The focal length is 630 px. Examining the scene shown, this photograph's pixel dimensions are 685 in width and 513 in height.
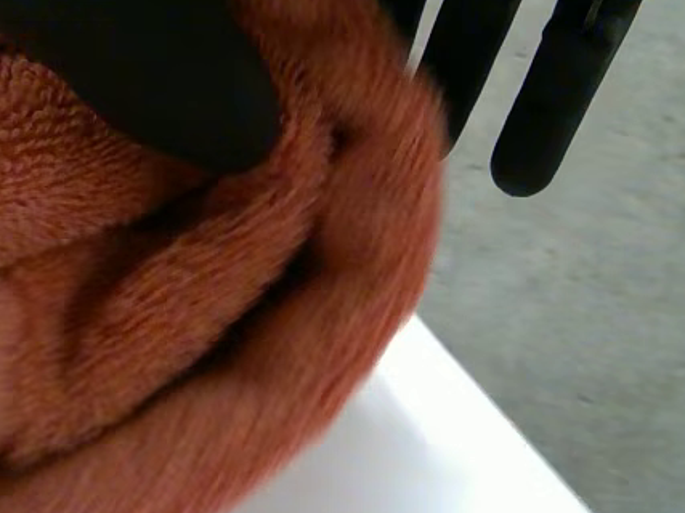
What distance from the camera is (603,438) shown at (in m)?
0.68

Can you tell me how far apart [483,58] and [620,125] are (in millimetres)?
468

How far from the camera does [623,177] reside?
1.898 feet

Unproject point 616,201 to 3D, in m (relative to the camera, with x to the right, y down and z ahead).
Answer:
(0.251, -0.051, 0.585)

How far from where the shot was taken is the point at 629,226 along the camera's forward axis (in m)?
0.60

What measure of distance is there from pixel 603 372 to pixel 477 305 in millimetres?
169

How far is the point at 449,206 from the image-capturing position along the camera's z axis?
54.2 cm

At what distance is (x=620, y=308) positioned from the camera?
2.062 feet

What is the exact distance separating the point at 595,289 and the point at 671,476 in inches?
10.67

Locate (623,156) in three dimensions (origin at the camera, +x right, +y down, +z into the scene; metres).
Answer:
(0.252, -0.091, 0.571)

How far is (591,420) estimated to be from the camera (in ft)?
2.19

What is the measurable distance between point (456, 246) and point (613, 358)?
0.22 metres

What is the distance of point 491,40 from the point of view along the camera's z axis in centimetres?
14.5

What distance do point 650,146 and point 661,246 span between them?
0.333ft

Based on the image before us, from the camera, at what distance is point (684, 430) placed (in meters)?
0.71

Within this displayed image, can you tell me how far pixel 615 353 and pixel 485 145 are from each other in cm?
26.7

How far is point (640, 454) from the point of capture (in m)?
0.70

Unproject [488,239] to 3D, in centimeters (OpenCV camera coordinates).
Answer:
(12.8, -1.6, 56.5)
